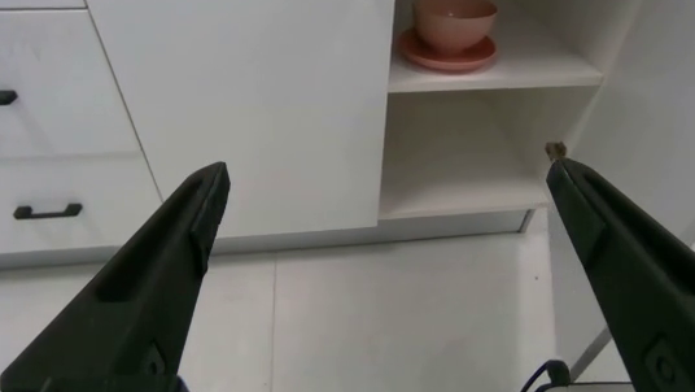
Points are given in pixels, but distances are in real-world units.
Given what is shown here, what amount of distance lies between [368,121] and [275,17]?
213 mm

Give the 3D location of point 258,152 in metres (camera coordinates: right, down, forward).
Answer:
(-0.142, -0.069, 0.684)

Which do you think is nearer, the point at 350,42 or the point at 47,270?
the point at 350,42

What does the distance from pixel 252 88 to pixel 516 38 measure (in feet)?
1.68

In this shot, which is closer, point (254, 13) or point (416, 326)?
point (254, 13)

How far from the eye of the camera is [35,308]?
0.82 m

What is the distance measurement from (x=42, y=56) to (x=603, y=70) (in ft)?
2.77

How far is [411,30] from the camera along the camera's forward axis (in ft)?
2.49

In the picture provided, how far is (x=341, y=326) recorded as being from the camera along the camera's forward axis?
0.79 metres

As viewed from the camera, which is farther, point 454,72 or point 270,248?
point 270,248

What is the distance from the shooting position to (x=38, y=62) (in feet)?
1.91

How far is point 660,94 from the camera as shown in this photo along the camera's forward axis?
1.977 ft

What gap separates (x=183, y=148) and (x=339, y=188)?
265 mm

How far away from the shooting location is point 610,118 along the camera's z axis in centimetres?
69.6

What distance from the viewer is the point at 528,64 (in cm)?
71.9

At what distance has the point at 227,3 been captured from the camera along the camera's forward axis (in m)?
0.54

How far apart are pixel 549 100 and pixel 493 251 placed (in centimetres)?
33.5

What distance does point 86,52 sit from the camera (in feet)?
1.89

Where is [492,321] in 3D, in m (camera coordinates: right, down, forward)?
(0.277, 0.241, 0.801)

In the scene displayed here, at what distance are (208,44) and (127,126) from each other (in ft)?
0.62

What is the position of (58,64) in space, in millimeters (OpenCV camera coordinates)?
(-388, -177, 583)
